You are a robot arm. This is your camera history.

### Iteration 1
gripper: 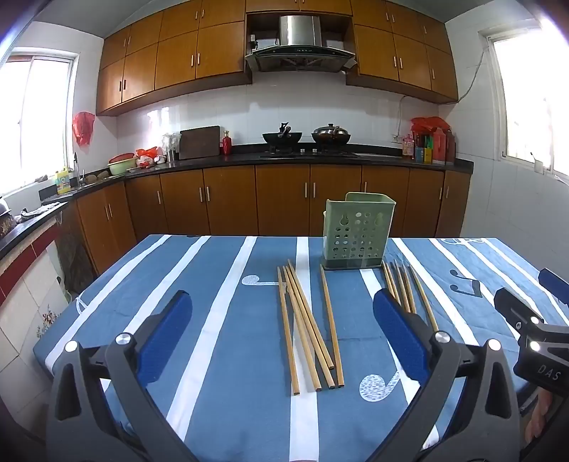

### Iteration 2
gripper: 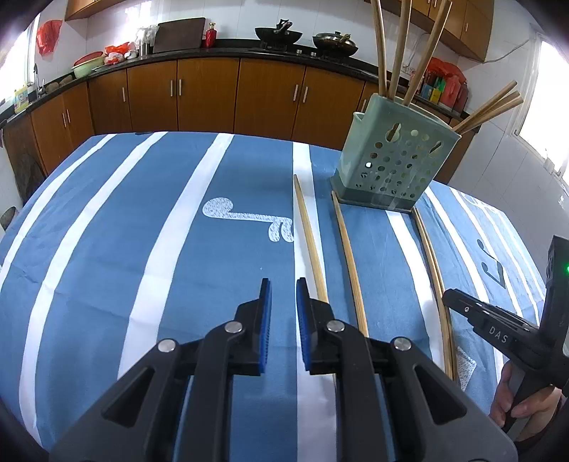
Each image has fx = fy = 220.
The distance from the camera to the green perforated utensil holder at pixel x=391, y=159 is 225 mm.
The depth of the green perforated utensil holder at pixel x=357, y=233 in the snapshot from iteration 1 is 399 mm.
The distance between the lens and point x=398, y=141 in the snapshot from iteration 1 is 1881 mm.
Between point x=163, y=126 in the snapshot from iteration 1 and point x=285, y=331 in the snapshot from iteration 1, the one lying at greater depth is point x=163, y=126 in the snapshot from iteration 1.
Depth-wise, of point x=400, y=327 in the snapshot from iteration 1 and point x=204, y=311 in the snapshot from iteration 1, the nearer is point x=400, y=327 in the snapshot from iteration 1.
